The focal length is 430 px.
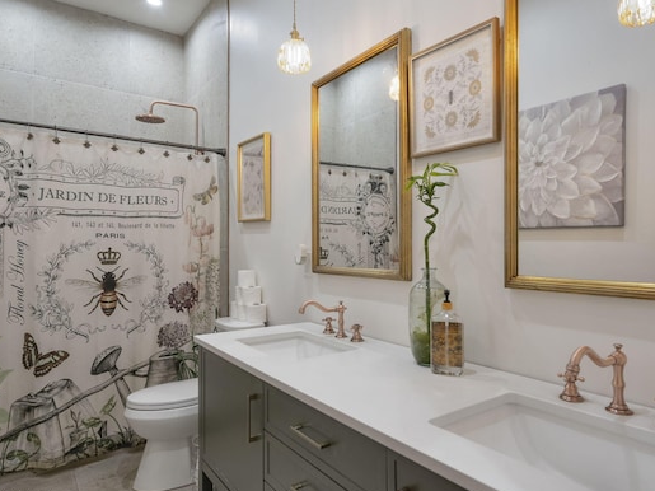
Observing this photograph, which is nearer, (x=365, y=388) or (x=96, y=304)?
(x=365, y=388)

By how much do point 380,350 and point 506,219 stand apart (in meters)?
0.63

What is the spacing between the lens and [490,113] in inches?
48.3

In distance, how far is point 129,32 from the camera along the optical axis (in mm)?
3412

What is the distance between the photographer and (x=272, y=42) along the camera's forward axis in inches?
93.9

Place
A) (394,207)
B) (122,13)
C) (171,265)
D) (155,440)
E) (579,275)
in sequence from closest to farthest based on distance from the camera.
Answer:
(579,275) < (394,207) < (155,440) < (171,265) < (122,13)

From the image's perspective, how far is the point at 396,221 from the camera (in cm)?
156

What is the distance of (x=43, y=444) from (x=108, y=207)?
1.30 m

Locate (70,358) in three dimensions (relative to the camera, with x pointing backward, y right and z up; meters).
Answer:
(-2.39, -1.39, -0.61)

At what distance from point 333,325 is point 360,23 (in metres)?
1.27

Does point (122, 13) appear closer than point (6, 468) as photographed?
No

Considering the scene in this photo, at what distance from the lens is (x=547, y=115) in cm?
109

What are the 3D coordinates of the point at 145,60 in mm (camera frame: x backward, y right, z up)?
(-3462, -1421, 1454)

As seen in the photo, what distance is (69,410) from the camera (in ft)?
7.85

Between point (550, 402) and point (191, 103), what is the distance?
11.1 ft

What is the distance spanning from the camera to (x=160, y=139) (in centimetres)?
350

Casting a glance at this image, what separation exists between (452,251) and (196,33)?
2.99 m

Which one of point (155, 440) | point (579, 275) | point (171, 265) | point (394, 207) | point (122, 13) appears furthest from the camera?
point (122, 13)

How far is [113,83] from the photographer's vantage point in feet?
10.9

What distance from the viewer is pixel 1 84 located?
293 cm

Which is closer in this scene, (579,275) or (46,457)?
(579,275)

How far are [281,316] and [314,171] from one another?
815mm

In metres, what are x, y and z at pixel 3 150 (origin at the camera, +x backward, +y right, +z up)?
(-2.24, -1.62, 0.47)
